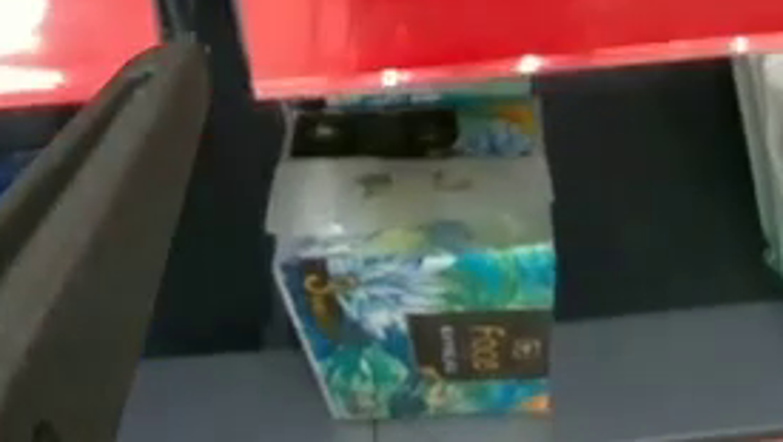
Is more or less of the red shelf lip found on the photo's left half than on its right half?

less

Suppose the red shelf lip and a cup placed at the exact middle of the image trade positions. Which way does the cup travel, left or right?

right

